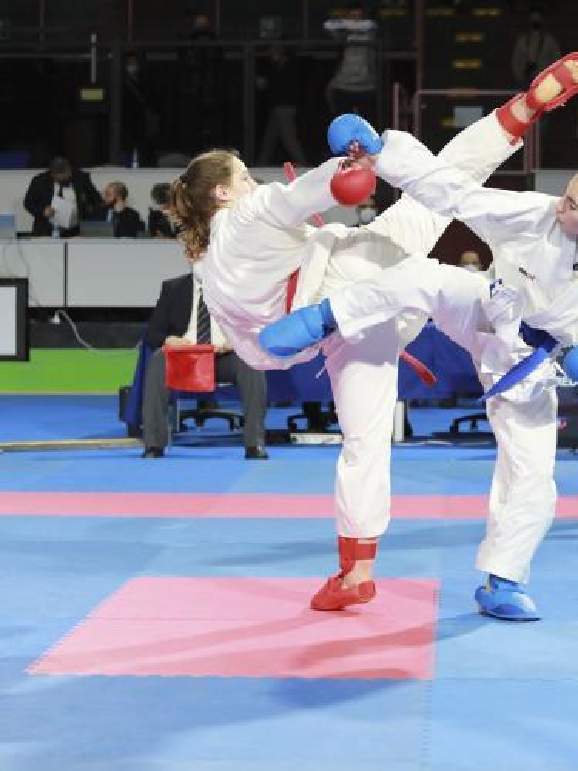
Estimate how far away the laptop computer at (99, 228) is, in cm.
1620.3
